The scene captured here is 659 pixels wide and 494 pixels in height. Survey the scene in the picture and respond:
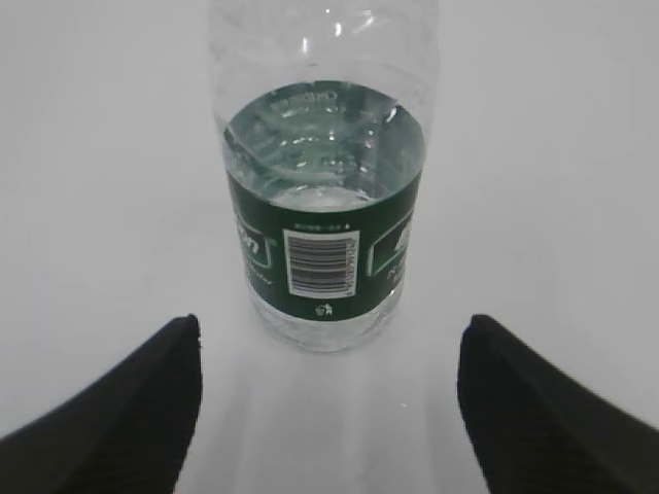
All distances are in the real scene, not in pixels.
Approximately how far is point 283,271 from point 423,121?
0.559ft

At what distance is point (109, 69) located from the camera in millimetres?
334

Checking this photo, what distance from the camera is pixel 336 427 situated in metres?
0.172

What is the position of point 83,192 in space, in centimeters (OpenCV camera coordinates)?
(-12.3, -1.8, 25.3)

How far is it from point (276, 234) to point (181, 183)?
13.2cm

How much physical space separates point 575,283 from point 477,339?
0.127m

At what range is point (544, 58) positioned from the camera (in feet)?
1.116

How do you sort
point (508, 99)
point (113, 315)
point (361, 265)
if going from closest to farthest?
point (361, 265) → point (113, 315) → point (508, 99)

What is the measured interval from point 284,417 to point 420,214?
11.4 centimetres

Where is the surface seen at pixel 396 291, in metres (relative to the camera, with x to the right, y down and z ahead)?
(0.024, 0.023, 0.187)

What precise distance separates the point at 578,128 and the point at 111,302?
257 mm

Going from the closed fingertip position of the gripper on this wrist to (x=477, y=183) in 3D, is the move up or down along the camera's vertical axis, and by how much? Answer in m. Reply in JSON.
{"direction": "up", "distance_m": 0.048}

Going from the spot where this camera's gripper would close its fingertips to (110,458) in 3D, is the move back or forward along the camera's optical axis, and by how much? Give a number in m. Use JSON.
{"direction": "back", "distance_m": 0.048}

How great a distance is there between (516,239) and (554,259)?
0.059 ft

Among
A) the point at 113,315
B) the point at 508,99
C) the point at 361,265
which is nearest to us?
the point at 361,265

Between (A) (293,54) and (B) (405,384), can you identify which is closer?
(B) (405,384)

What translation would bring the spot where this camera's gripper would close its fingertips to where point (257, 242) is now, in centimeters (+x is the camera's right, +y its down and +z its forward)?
(-2.1, -2.1, 3.1)

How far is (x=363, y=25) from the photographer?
375mm

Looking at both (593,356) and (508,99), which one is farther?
(508,99)

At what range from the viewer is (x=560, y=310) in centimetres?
20.4

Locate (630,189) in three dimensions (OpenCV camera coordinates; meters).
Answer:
(0.148, -0.019, 0.252)

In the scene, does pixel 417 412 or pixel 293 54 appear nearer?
pixel 417 412

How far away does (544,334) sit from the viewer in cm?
19.6

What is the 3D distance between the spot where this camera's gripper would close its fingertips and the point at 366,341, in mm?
74

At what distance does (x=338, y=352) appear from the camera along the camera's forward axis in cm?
19.2

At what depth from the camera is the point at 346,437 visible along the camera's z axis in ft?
0.557

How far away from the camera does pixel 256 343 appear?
194 millimetres
